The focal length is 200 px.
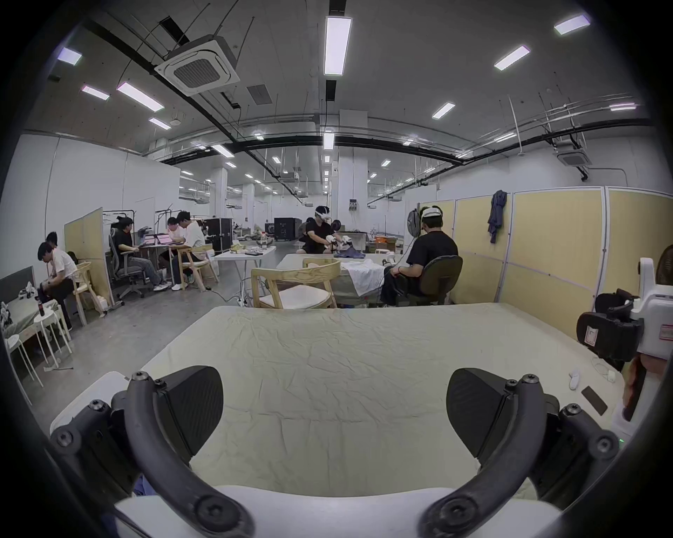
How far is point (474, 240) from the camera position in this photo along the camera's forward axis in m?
1.931

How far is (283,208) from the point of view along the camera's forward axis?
27.103 ft

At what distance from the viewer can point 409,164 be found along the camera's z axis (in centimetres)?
770.0

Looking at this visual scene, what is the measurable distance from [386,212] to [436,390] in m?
7.809

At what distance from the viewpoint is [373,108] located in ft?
17.952

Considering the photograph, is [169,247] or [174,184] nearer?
[169,247]

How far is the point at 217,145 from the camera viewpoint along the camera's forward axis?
4444 millimetres

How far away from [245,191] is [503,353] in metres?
9.145

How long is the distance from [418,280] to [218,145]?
6.287 m

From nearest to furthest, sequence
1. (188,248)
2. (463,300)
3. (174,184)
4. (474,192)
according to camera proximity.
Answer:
1. (463,300)
2. (188,248)
3. (174,184)
4. (474,192)

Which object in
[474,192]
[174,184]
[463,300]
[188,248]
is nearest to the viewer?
[463,300]

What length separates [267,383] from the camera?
528 mm

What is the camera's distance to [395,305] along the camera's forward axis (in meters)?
2.087

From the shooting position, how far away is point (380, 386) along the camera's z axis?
1.742 ft

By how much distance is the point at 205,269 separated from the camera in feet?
10.017

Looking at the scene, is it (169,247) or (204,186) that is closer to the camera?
(169,247)

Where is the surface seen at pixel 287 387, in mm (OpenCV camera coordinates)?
(-146, 352, 517)

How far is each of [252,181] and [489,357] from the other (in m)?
9.328

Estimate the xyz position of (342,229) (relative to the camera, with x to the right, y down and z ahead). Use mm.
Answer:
(175, -1313, 6382)

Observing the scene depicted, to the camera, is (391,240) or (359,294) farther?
(391,240)

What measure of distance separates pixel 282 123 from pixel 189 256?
528.1 cm

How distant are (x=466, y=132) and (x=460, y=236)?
23.709 feet

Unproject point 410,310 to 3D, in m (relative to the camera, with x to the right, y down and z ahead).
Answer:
(0.427, 0.234, 1.085)
